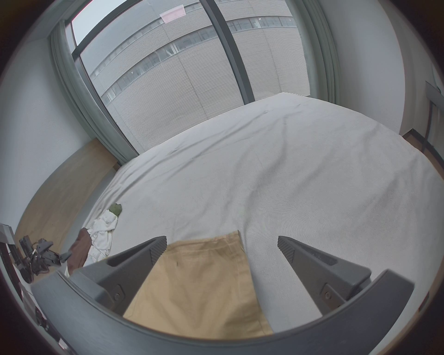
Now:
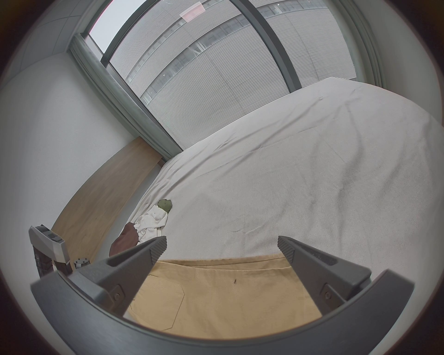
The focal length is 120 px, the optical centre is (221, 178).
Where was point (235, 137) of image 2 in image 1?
[184, 144]
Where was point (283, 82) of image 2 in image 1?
[239, 94]
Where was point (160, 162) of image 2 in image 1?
[115, 166]
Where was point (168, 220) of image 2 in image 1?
[117, 223]
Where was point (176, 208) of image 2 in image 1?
[125, 212]
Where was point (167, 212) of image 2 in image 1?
[117, 216]
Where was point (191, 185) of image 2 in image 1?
[140, 189]
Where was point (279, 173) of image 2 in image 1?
[208, 178]
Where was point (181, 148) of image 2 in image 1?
[137, 152]
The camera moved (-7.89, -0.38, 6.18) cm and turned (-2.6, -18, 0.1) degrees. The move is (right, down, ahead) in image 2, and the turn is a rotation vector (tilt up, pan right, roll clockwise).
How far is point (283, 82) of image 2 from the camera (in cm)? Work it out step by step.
Match in image 1: (239, 94)
Lens distortion: too large to triangulate
Depth ~ 82.6 cm
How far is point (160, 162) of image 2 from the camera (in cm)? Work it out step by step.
Match in image 1: (115, 166)
Lens distortion: too large to triangulate
Depth ~ 140.3 cm
